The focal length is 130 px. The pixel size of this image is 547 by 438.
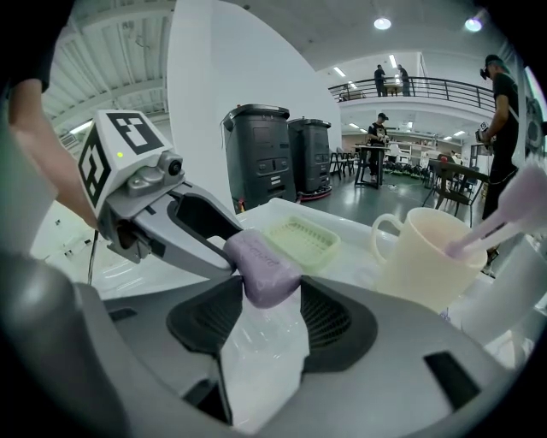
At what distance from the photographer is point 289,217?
268 mm

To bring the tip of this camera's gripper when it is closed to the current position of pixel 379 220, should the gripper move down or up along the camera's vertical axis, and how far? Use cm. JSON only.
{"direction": "up", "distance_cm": 4.8}

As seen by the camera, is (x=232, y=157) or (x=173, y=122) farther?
(x=232, y=157)

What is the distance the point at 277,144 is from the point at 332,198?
3.562 ft

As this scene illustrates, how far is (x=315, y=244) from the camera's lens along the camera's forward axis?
8.10 inches

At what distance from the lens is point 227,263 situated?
0.339ft

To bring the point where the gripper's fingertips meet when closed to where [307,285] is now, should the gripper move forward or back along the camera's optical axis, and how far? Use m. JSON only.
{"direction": "back", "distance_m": 0.022}

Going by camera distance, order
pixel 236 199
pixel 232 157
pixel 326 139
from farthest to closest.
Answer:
pixel 326 139
pixel 236 199
pixel 232 157

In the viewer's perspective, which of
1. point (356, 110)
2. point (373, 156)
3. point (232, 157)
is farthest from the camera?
point (356, 110)

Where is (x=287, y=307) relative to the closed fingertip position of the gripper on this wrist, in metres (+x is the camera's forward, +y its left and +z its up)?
(0.048, -0.026, -0.073)

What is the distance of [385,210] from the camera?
1.28 m

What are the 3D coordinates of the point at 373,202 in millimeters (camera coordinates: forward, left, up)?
(1498, -1348, 176)

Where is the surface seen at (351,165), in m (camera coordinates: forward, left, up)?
(3.270, -2.252, 1.439)

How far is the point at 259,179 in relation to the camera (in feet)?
3.40

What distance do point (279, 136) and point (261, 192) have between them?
0.52 m

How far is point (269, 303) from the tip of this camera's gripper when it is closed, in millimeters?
23

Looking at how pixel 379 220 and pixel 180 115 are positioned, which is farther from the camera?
pixel 180 115

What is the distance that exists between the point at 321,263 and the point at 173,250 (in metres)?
0.17

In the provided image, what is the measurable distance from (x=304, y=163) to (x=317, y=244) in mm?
1500

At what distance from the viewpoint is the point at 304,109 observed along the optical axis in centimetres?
199.1

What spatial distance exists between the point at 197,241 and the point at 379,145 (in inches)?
108.64

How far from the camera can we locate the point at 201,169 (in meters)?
0.62

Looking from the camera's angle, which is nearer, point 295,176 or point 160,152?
point 160,152

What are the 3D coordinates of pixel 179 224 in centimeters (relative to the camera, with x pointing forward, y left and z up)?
(9.6, 8.0, -0.8)

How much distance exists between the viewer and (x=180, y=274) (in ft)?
0.59

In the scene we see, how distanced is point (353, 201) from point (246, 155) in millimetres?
1448

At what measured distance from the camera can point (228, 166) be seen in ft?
3.59
